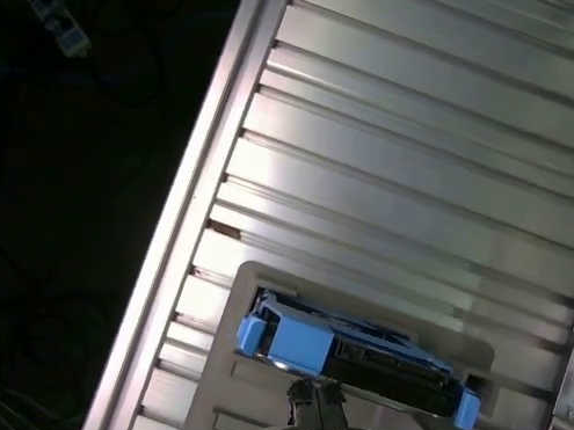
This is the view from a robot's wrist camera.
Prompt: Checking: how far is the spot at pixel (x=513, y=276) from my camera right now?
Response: 37.5 centimeters

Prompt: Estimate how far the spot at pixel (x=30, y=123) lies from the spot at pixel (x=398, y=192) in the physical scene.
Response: 112.6 centimeters

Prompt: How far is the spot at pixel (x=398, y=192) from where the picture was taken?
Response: 37.8 centimeters

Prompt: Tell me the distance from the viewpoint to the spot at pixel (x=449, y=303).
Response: 37.3 centimeters

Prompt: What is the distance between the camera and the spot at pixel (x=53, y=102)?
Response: 119.2 centimeters

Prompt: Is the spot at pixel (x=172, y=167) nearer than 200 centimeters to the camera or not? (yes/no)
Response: Yes

